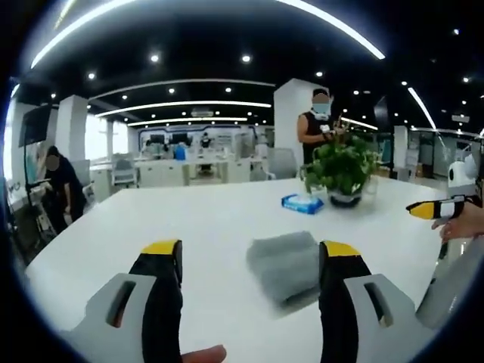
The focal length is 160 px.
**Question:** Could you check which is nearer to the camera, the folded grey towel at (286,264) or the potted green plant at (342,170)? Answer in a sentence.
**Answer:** Checking the folded grey towel at (286,264) against the potted green plant at (342,170), the one with less depth is the folded grey towel.

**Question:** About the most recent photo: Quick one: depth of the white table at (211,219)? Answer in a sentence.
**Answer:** The camera depth at the white table at (211,219) is 22.4 inches.

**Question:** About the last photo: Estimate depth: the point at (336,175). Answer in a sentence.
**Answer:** The point at (336,175) sits 23.2 inches from the camera.

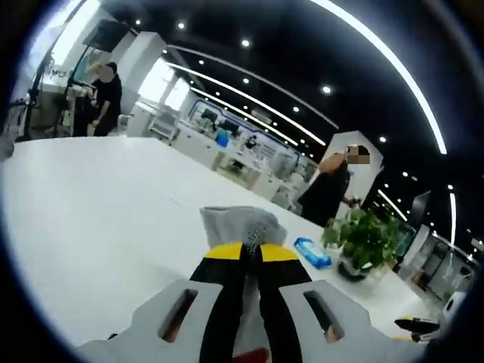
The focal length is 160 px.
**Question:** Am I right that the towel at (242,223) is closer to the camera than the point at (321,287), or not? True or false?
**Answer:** false

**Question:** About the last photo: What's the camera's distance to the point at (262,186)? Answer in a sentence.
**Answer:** The depth of the point at (262,186) is 111.4 inches.

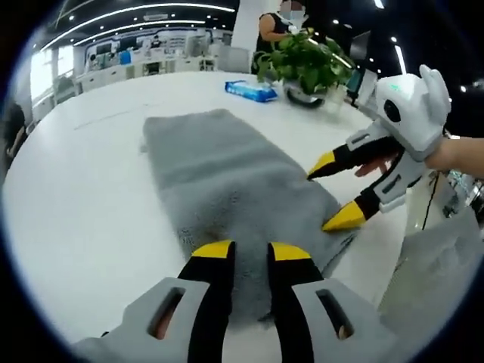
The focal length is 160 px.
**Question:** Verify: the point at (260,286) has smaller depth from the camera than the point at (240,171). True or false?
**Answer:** true

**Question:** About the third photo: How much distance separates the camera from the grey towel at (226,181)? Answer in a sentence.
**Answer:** The camera is separated from the grey towel at (226,181) by 6.3 inches.

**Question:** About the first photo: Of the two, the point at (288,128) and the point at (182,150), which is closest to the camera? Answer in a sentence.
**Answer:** Depth-wise, of the point at (288,128) and the point at (182,150), the nearer is the point at (182,150).

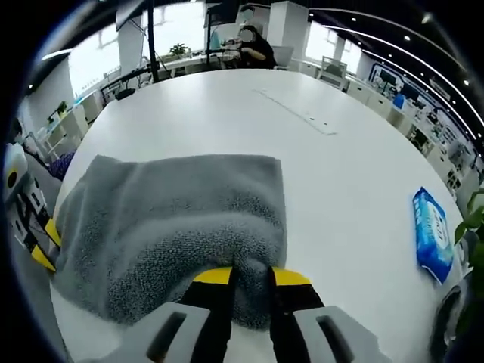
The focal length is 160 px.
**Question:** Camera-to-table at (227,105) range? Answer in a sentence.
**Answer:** Along the camera's viewing axis, the table at (227,105) is 12.7 inches out.

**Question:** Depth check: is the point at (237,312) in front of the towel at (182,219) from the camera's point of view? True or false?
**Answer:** true

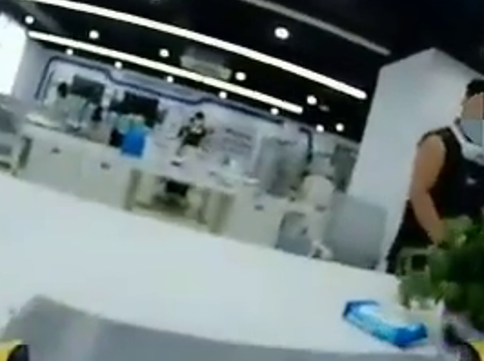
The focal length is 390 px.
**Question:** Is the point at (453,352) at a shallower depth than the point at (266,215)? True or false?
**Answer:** true

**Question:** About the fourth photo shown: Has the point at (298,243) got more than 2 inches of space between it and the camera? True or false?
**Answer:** true

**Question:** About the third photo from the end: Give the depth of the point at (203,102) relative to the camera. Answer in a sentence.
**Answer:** The point at (203,102) lies at roughly 15.5 inches from the camera.

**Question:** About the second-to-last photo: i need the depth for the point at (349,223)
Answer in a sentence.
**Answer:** The distance from the camera to the point at (349,223) is 6.3 inches.

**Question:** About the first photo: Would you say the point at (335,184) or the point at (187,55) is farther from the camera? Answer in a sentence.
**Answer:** For the point at (335,184) versus the point at (187,55), the deeper object is the point at (187,55).

